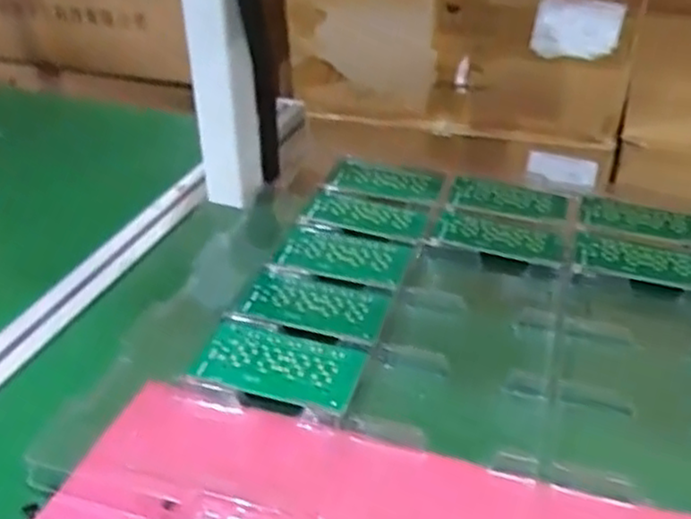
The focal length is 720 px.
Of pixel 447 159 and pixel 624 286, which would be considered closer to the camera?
pixel 624 286

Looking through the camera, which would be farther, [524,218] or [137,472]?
[524,218]

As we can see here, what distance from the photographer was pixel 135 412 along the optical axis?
454mm

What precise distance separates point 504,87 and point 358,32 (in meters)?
0.229

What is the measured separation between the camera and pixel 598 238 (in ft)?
1.996

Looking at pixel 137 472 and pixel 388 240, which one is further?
pixel 388 240

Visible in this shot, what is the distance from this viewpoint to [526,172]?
1123mm

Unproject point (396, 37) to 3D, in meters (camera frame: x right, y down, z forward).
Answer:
(0.075, -0.323, 1.053)

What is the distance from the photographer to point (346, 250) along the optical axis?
593 mm

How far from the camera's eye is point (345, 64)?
1102mm

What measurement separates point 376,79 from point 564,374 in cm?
72.4

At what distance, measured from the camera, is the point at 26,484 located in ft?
1.353

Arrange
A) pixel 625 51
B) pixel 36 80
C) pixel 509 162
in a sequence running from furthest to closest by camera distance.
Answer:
pixel 36 80, pixel 509 162, pixel 625 51

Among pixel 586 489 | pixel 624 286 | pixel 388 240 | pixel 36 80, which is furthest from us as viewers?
pixel 36 80

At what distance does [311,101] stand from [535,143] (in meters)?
0.355

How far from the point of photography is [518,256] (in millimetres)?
591

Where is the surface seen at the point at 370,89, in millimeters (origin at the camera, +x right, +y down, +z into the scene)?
(38, -261, 1116)

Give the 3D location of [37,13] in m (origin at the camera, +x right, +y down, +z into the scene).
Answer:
(-0.498, -0.397, 1.170)

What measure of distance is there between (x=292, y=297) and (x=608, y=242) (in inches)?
10.62

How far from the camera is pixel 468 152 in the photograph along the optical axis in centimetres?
113.0

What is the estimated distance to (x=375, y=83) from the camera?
1.106 metres

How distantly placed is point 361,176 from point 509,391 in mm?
292

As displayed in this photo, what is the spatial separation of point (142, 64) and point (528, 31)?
66.8 centimetres
